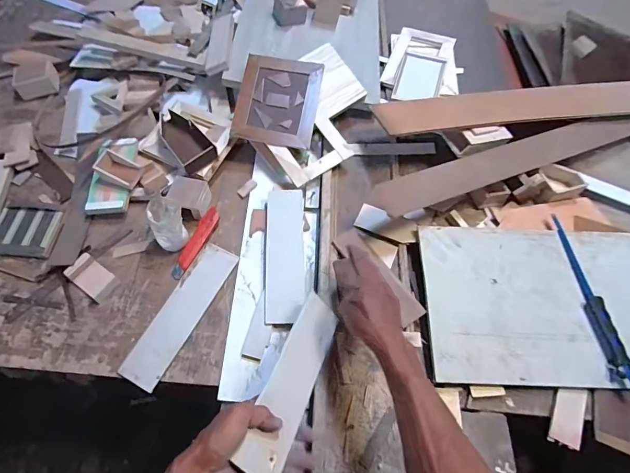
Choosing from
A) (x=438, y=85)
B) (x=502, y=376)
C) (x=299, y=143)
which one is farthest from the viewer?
(x=438, y=85)

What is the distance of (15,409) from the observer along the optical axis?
114.5cm

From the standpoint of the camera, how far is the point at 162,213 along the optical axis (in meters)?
0.619

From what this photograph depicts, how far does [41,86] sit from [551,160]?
3.656ft

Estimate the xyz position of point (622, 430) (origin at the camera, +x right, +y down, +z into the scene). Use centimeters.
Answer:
(43.5, 27.8, 57.4)

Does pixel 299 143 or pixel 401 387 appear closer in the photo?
pixel 401 387

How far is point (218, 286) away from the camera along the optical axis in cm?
62.2

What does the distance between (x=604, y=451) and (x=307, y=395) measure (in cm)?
119.6

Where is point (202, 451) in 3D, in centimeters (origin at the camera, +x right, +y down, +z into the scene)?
(-11.6, 21.9, 36.1)

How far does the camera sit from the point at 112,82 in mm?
815

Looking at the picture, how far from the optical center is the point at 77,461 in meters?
1.093

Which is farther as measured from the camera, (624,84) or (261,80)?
(624,84)

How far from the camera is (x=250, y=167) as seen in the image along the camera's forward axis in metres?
0.761

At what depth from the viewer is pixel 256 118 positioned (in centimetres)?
72.0

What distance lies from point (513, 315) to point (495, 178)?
0.246m

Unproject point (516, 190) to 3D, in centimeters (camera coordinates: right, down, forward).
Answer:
(36.0, -8.3, 70.6)

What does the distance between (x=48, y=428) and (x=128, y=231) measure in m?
0.955

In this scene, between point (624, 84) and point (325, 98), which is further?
point (624, 84)

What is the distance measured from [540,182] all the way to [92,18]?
3.707 feet

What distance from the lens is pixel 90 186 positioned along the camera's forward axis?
67.3cm

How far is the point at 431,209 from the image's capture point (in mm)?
734

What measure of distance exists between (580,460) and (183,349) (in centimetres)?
133.1

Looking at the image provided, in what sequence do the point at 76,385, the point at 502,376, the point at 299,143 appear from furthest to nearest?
the point at 76,385 → the point at 299,143 → the point at 502,376
